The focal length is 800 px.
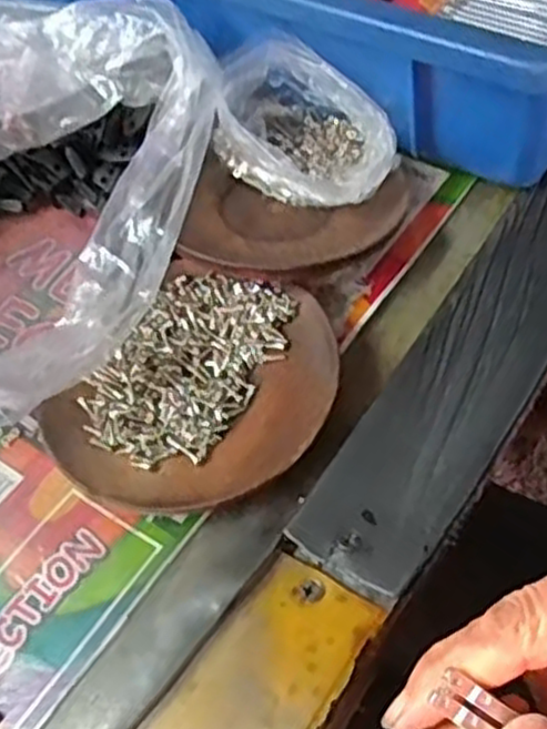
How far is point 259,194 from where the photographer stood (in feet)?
1.241

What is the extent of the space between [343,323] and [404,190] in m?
0.072

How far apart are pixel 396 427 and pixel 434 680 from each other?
11.9 centimetres

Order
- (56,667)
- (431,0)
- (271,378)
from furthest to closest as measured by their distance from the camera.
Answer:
(431,0), (271,378), (56,667)

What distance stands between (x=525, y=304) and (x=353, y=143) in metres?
0.116

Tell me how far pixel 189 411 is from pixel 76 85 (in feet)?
0.566

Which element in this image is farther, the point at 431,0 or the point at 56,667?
the point at 431,0

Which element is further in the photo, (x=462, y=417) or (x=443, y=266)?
(x=443, y=266)

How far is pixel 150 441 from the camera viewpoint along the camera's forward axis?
1.030 ft

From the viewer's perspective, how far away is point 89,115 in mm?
393

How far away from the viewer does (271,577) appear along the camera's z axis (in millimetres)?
284

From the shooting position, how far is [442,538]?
275mm

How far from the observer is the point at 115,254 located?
1.121 ft

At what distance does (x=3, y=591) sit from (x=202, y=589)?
0.248 feet

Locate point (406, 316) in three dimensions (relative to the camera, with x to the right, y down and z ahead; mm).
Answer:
(58, -20, 341)

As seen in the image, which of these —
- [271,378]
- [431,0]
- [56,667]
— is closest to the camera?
[56,667]

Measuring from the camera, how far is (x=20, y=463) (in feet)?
1.085

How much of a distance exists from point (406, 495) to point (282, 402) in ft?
0.207

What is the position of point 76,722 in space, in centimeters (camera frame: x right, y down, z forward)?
(-6.4, 11.8, 26.6)

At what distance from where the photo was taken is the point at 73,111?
392 millimetres

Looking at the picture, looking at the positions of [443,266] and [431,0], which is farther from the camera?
[431,0]

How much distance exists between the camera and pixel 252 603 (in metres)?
0.280

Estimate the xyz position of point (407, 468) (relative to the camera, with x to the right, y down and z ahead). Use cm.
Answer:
(5.0, 3.9, 29.2)
